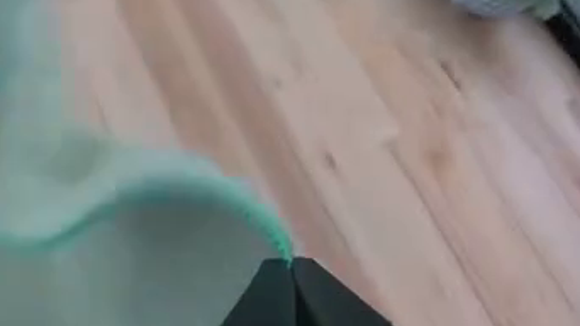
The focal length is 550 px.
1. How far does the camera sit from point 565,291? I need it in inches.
In this image, the depth of point 565,291 is roughly 17.5 in.
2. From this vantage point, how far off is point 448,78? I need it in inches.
From the lens, point 448,78 is about 20.0 in away.
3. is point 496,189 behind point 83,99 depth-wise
yes
